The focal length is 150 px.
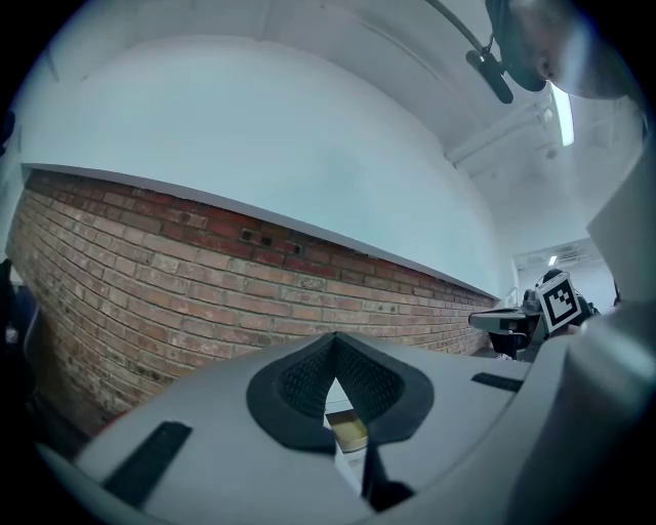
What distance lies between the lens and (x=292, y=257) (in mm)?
587

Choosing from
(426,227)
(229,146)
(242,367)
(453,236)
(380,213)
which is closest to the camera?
(242,367)

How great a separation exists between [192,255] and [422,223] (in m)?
1.07

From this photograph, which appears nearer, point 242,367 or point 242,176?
point 242,367

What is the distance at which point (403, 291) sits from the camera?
2.671 ft

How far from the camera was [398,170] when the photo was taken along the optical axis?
77.7 cm

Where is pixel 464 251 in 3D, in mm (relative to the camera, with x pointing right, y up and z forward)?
(1095, 64, 1025)

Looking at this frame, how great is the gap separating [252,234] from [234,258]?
4.44 inches

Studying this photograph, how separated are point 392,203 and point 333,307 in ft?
1.79

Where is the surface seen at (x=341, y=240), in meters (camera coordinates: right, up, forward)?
(0.044, 0.072, 0.579)

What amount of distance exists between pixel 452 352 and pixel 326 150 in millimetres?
1700

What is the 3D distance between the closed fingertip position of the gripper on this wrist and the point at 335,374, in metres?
0.04

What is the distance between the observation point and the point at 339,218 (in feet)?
1.77

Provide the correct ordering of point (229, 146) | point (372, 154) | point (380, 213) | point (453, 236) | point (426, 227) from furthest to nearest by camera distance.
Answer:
point (453, 236) > point (426, 227) > point (372, 154) > point (380, 213) > point (229, 146)

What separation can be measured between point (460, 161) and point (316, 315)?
2.30m

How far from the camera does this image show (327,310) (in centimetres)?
60.8

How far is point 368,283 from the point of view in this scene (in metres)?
0.72

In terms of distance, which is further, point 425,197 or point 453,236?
point 453,236

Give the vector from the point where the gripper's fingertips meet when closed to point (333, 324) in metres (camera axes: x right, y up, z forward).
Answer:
(0.007, -0.214, 0.498)

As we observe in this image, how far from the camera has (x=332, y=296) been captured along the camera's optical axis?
2.060ft

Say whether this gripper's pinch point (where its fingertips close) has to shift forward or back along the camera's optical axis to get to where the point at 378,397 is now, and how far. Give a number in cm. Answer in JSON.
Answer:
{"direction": "back", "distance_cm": 4.5}

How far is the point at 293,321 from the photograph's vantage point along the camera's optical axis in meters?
0.55

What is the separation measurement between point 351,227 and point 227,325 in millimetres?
559

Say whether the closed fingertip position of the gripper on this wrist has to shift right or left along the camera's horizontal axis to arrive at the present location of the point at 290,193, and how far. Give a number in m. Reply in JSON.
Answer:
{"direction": "left", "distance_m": 0.137}

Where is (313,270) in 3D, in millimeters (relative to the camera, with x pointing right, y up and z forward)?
(-68, -42, 614)

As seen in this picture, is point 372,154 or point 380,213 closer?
point 380,213

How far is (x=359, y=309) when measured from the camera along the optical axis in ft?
2.20
